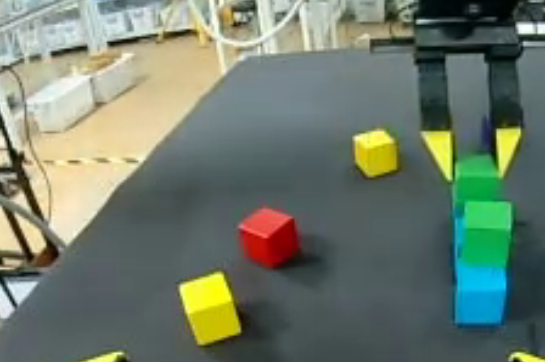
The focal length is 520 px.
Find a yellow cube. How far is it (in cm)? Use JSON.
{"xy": [205, 297], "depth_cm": 31.0}
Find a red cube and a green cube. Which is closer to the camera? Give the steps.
Red cube: at (268, 236), depth ≈ 36.5 cm
Green cube: at (485, 222), depth ≈ 30.0 cm
Compare the depths: 30.0 < 36.5
Answer: green cube
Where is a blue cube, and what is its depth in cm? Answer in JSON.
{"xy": [480, 285], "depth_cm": 29.4}
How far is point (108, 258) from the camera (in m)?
0.404
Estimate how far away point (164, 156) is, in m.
0.563
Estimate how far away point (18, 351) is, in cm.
31.1
